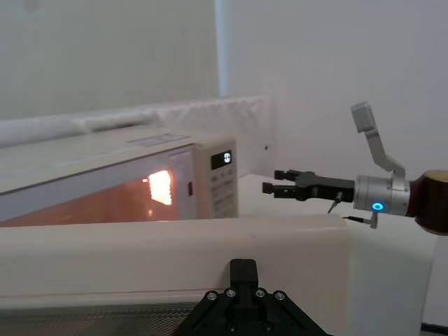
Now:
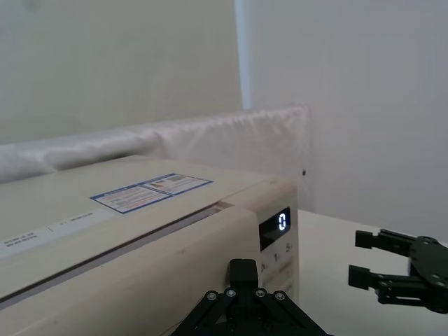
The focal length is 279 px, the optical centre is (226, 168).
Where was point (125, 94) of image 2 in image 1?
[129, 82]
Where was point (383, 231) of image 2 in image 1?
[290, 170]
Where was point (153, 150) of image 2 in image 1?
[151, 122]
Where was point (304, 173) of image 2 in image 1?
[266, 148]
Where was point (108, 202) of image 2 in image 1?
[135, 143]
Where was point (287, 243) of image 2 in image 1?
[229, 170]
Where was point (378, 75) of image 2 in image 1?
[322, 73]
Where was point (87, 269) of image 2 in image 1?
[138, 158]
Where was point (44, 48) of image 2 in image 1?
[75, 48]
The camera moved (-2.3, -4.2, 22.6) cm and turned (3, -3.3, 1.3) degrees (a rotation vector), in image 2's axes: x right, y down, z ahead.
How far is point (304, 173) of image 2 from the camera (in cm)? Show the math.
In image 1: (266, 148)
Lens distortion: small
Corrected for the turn = (266, 148) rotated by (-3, 3.3, -1.3) degrees = (282, 161)
Disparity in x = 282 - 304 = -22 px
Pixels from centre = 282 - 226 = 56 px
Depth = (focal length * move right - pixels from centre * move ahead) / disparity = (279 * (-2.3) - 56 * 22.6) / (-22) = (-641.7 - 1265.6) / (-22) = -1907.3 / (-22) = 86.7 cm
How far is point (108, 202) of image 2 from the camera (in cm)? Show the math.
In image 1: (135, 143)
Lens distortion: small
Corrected for the turn = (135, 143) rotated by (-3, 3.3, -1.3) degrees = (152, 160)
Disparity in x = 152 - 108 = 44 px
Pixels from centre = 152 - 226 = -74 px
Depth = (focal length * move right - pixels from centre * move ahead) / disparity = (279 * (-2.3) - (-74) * 22.6) / 44 = (-641.7 - (-1672.4)) / 44 = 1030.7 / 44 = 23.4 cm
